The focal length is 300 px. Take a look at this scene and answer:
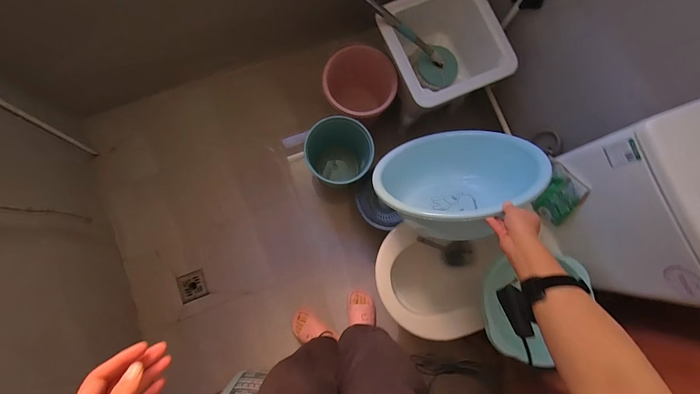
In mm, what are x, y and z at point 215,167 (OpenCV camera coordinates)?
(-598, -131, 1343)

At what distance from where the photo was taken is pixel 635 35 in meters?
0.772

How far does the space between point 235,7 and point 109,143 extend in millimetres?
784

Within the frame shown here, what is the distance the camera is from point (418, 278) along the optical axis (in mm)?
1025

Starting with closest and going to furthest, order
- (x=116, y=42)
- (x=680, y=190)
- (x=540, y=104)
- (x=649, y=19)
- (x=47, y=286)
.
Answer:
(x=680, y=190)
(x=649, y=19)
(x=47, y=286)
(x=540, y=104)
(x=116, y=42)

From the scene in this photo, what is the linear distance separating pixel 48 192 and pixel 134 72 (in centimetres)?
60.0

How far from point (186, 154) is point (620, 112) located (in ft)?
5.105

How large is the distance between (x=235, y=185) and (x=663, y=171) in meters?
1.349

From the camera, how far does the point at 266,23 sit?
4.311ft

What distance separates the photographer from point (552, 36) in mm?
942

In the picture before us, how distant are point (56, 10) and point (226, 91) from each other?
1.901ft

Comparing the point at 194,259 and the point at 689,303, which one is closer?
the point at 689,303

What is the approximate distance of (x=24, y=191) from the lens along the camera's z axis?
829 millimetres

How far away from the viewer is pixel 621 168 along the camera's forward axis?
63.9 cm

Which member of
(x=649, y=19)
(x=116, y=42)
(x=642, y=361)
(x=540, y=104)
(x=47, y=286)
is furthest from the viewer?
(x=116, y=42)

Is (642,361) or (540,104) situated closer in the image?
(642,361)

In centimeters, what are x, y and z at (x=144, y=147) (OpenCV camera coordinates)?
(-87.6, -20.8, 128.1)

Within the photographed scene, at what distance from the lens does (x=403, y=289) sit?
3.275 feet

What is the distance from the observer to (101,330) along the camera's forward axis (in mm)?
1013

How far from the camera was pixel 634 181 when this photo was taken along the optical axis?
0.622 metres

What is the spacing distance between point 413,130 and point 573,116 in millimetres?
623

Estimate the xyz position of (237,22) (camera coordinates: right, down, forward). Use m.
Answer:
(-0.488, -0.753, 1.302)
